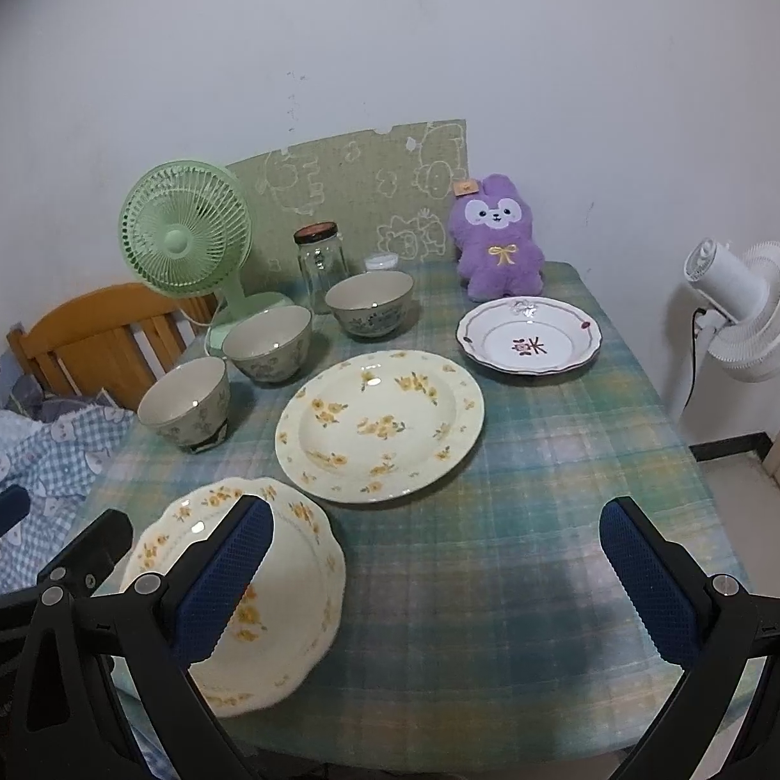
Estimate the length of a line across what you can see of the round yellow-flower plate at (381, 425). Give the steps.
Real span ≈ 20.0 cm
Edge pixels: (279, 462), (480, 391)
Span in the image = √((480 − 279)² + (462 − 391)²) = 213 px
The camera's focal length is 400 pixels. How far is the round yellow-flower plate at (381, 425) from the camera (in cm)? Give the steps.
Distance from the camera = focal length × real span ÷ span in the image = 400 × 20.0 ÷ 213 = 37.6 cm
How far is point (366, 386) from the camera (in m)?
0.433
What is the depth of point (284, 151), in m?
0.569
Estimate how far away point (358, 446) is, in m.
0.375
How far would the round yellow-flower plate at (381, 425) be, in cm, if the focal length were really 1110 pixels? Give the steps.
Distance from the camera = focal length × real span ÷ span in the image = 1110 × 20.0 ÷ 213 = 104.2 cm
